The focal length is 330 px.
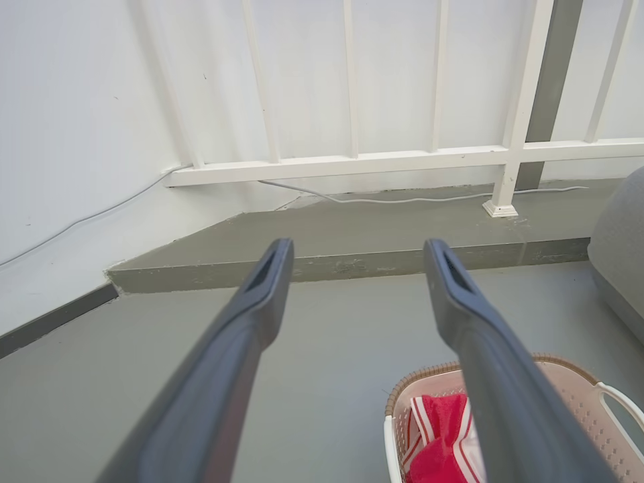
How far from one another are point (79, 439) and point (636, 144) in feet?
4.349

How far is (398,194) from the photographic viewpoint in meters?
1.013

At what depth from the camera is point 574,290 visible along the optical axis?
0.690m

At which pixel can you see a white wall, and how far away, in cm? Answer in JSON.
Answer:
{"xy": [19, 168], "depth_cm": 62.6}

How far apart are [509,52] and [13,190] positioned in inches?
47.73

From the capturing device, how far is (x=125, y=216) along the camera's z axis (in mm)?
791

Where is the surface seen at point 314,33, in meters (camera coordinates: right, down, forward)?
(-0.019, -0.553, 0.844)

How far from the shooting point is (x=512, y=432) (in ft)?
0.175

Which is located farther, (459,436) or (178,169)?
(178,169)

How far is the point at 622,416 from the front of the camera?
468mm

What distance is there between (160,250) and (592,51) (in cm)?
127.5

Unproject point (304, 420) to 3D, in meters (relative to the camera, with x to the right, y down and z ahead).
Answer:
(-0.029, 0.293, 0.544)

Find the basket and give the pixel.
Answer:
(616, 402)

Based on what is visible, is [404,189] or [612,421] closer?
[612,421]

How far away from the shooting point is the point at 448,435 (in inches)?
15.12

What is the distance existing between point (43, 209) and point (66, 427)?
1.368 feet

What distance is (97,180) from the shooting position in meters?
0.723

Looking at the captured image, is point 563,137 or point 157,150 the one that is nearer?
point 157,150

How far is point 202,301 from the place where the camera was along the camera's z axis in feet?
2.620
